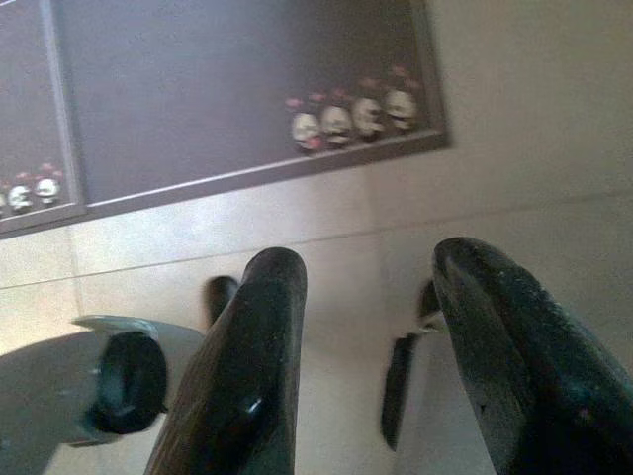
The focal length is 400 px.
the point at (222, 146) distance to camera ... 65 centimetres
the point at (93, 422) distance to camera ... 31 centimetres
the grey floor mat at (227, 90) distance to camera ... 64 centimetres
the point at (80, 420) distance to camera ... 30 centimetres
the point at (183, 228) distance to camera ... 67 centimetres
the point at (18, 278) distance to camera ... 74 centimetres
